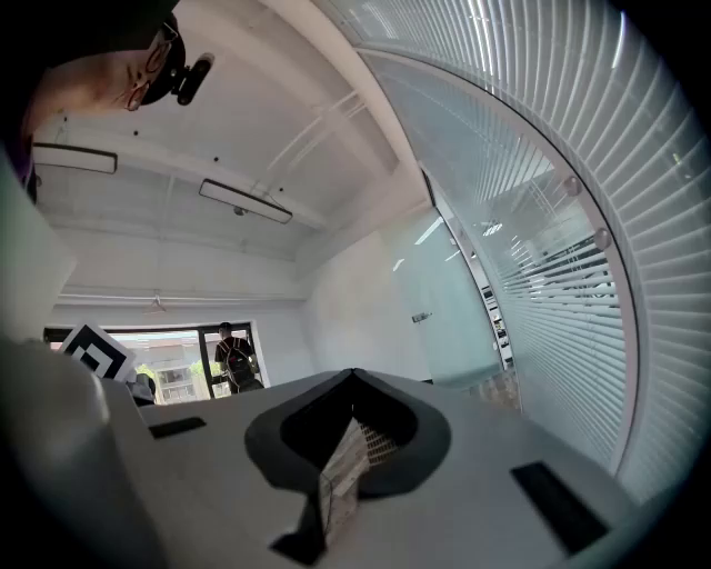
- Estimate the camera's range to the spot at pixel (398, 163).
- 2.5 metres
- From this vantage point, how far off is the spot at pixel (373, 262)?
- 2.6 metres
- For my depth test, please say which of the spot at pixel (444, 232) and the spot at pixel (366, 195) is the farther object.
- The spot at pixel (366, 195)
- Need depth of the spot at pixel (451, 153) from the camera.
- 0.6 metres
